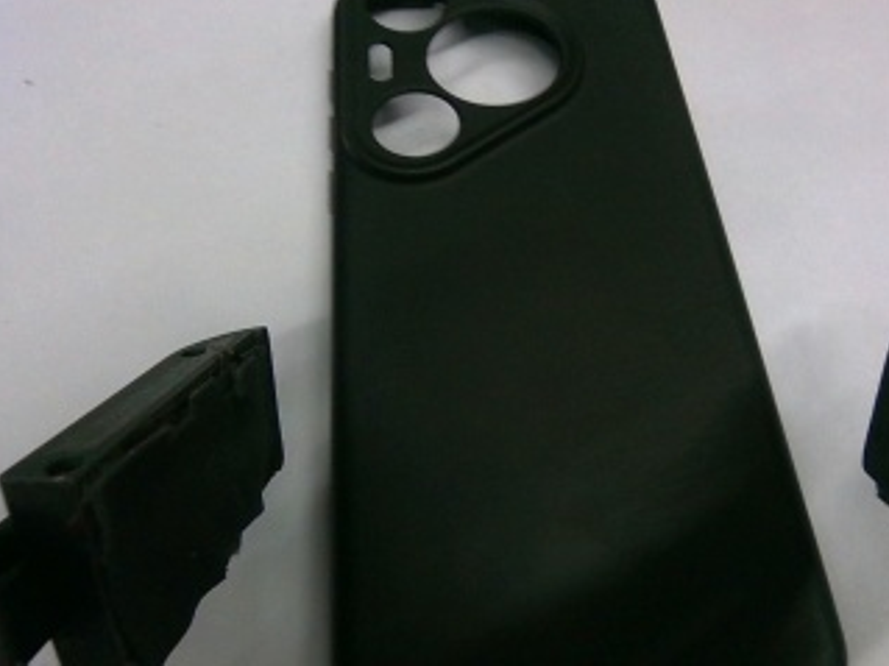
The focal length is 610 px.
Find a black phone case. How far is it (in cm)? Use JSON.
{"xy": [575, 528], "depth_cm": 9.5}
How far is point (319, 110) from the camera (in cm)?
13.9
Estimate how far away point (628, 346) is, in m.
0.11
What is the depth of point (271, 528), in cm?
10.3
